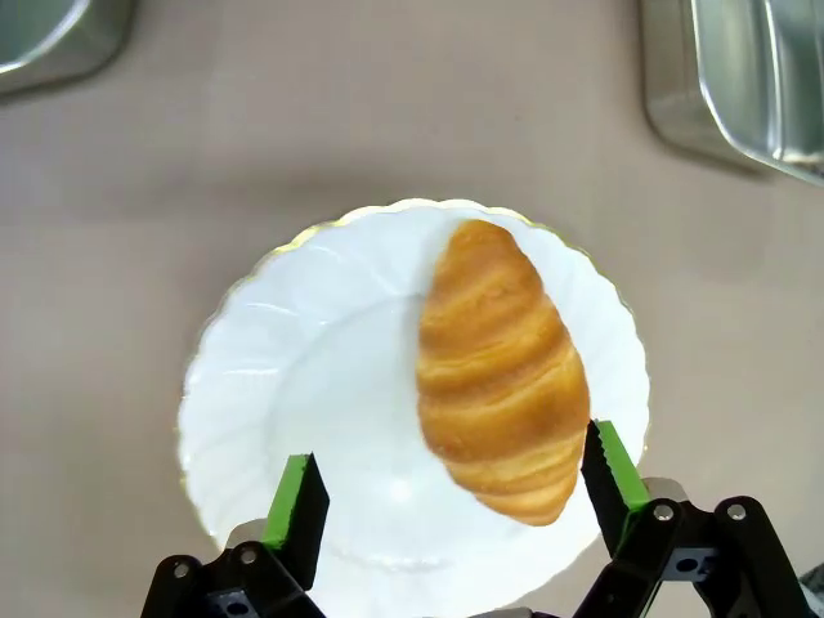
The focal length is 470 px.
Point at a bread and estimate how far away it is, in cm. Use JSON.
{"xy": [501, 372], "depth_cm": 16.1}
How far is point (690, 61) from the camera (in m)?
0.147
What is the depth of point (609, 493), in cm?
10.8
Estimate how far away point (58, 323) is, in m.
0.173
